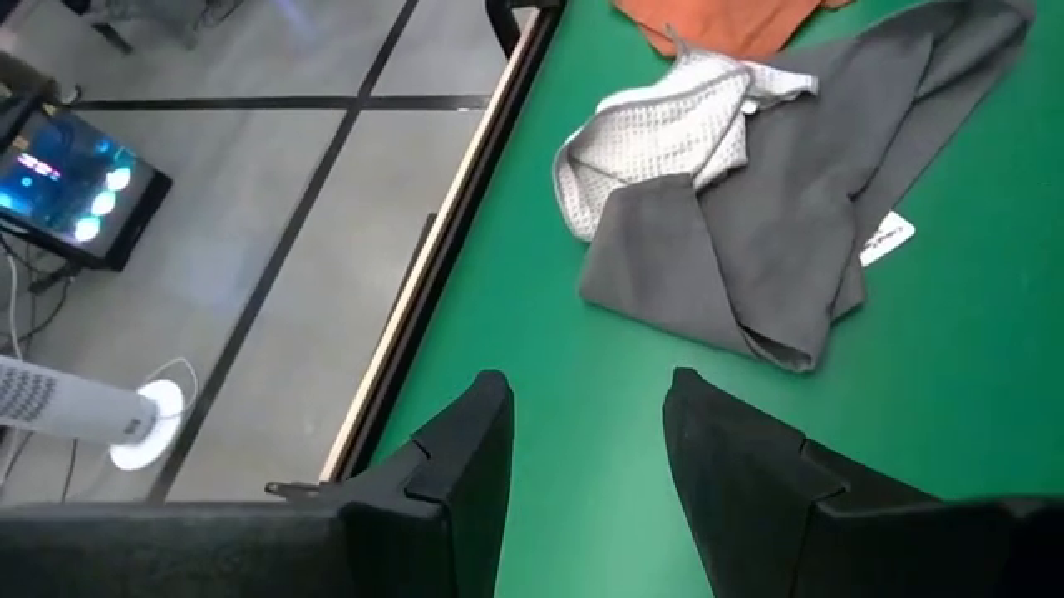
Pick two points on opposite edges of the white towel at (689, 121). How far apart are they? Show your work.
Actual size ~ 21.7 cm
Edges: (560, 205), (771, 69)
Size in the image = sqrt((771 - 560)**2 + (205 - 69)**2) = 251 px
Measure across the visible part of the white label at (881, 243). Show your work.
Actual size ~ 4.9 cm
Edges: (861, 264), (905, 221)
Size in the image = sqrt((905 - 861)**2 + (264 - 221)**2) = 62 px
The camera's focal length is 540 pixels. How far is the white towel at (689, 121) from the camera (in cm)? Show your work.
Distance = focal length * actual size / size in the image = 540 * 21.7 / 251 = 46.7 cm
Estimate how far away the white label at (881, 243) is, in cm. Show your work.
Distance = focal length * actual size / size in the image = 540 * 4.9 / 62 = 42.7 cm
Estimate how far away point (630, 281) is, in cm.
44.6
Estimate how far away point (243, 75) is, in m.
2.56
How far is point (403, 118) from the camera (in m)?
2.02
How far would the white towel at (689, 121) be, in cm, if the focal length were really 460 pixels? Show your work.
Distance = focal length * actual size / size in the image = 460 * 21.7 / 251 = 39.8 cm
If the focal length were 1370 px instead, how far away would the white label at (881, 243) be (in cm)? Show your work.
Distance = focal length * actual size / size in the image = 1370 * 4.9 / 62 = 108.3 cm
